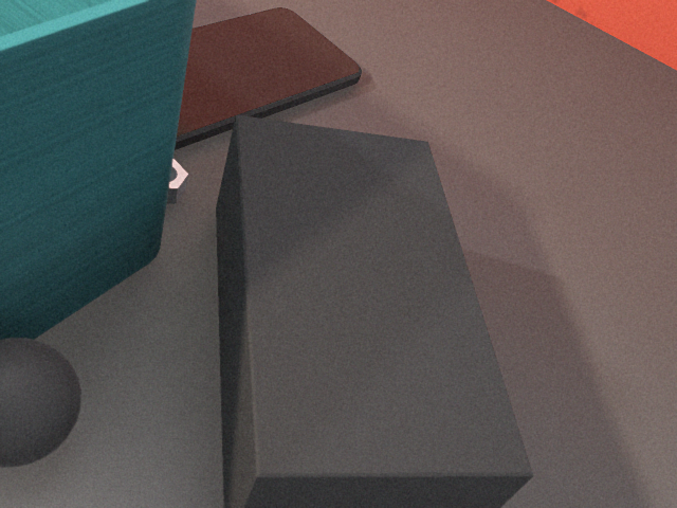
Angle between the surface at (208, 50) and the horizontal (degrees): 0°
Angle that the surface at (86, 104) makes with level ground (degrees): 90°
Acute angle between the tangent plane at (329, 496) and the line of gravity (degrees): 0°
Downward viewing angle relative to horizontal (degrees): 45°
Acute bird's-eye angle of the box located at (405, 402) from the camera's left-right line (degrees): 82°
